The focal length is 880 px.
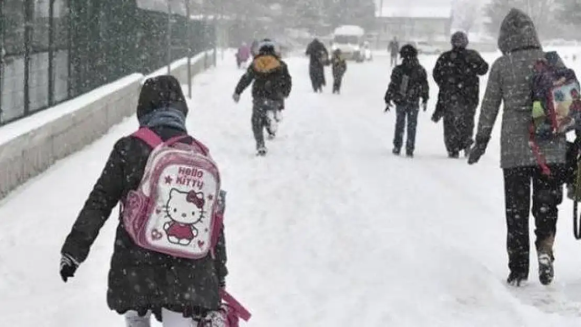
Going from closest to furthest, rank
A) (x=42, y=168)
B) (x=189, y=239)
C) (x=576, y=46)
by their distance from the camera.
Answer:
(x=189, y=239) < (x=42, y=168) < (x=576, y=46)

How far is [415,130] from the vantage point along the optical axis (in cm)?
1309

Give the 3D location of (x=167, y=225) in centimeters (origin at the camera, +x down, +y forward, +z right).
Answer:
(24, 339, -48)

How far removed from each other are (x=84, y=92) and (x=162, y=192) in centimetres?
1072

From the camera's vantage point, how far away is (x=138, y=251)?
3.46 metres

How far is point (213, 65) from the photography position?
45219mm

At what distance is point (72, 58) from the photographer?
12.7 meters

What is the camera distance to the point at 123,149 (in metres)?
3.48

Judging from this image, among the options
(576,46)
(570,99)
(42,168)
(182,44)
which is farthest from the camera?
(576,46)

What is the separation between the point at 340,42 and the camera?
2485 inches

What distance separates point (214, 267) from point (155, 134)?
23.9 inches

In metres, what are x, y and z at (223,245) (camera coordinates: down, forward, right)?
(0.35, 3.74, -0.28)

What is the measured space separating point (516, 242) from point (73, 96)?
8321 millimetres

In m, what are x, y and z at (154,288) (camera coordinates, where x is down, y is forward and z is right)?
(0.49, 3.43, -0.53)

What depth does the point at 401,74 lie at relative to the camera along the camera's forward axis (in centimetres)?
1321

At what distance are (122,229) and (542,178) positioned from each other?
11.7 ft

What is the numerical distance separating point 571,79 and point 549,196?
2.76ft

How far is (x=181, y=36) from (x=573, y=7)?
39610mm

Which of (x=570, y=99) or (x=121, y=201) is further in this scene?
(x=570, y=99)

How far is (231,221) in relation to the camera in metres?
8.52

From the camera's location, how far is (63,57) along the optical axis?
12172mm

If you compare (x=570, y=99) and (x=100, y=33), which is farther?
(x=100, y=33)

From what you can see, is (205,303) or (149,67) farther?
(149,67)
